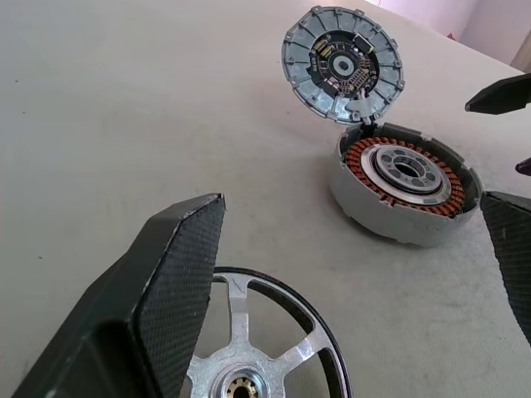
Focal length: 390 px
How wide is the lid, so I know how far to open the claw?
7.7 cm.

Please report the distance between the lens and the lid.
24.6 cm.

